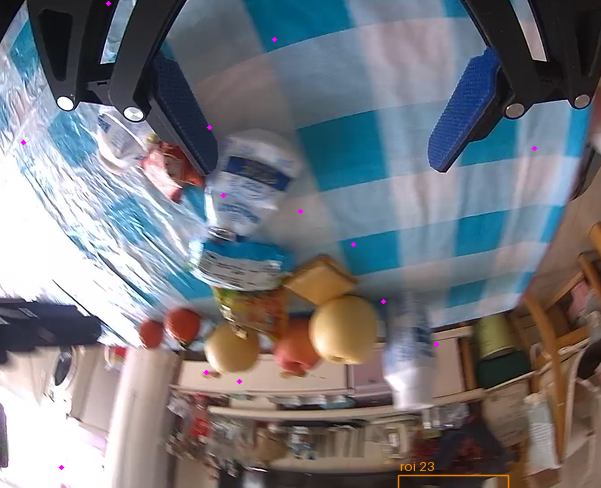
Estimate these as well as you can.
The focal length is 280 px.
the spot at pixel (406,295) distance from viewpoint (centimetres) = 29.6
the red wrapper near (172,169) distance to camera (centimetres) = 16.5
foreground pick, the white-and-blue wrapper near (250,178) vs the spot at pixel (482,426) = white-and-blue wrapper near (250,178)
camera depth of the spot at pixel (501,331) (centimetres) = 107.2
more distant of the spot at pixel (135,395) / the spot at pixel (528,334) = spot at pixel (135,395)
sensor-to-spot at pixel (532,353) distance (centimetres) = 92.1
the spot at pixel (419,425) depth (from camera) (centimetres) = 100.4
